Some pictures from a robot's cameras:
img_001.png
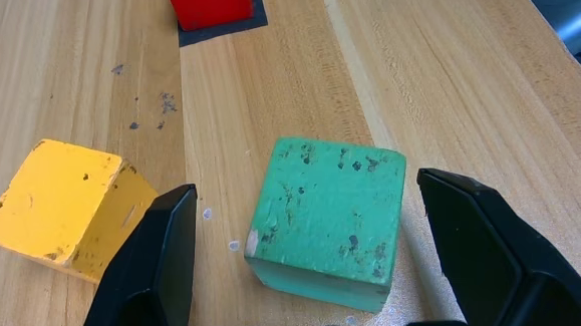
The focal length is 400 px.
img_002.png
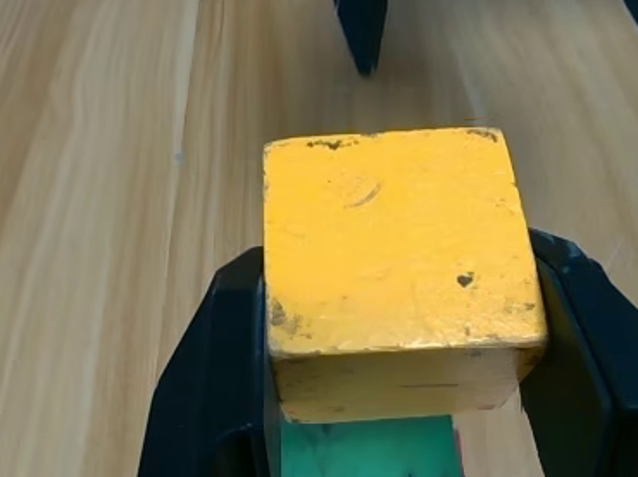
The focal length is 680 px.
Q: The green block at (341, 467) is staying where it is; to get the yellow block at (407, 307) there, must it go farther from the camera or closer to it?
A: Farther
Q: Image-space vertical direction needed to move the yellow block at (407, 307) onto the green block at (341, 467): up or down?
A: Down
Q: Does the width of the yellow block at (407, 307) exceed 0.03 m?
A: Yes
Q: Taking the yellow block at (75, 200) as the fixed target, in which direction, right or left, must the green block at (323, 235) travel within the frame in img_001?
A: Left
